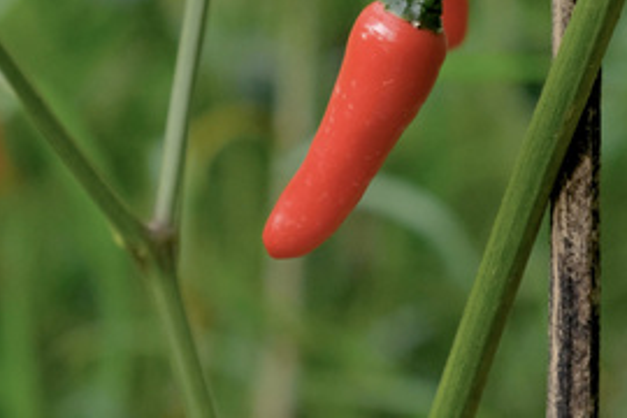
* **the red chili pepper @ column 356, row 126 span:** 3.9 cm
* **the red chili pepper @ column 356, row 126 width estimate:** 1.1 cm
* **the green plant stem @ column 10, row 66–the red chili pepper @ column 356, row 126 distance:** 5.7 cm
